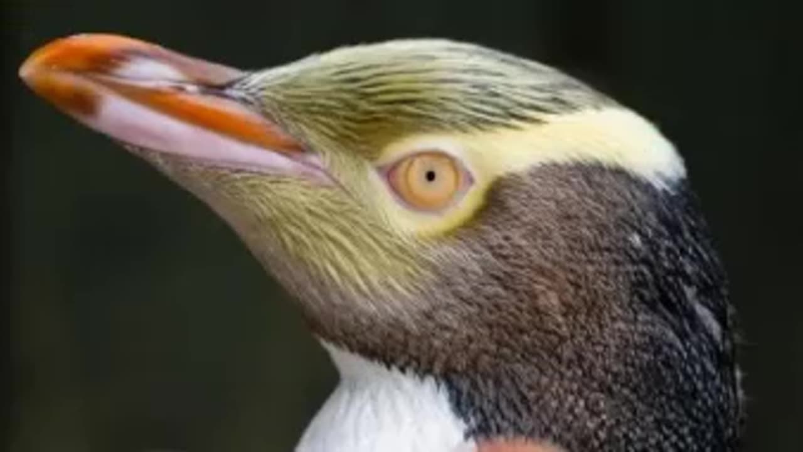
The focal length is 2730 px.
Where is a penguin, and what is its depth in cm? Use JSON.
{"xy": [446, 237], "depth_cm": 60.8}
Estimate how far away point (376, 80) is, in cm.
61.1
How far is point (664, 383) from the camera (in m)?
0.61
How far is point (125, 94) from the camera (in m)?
0.61
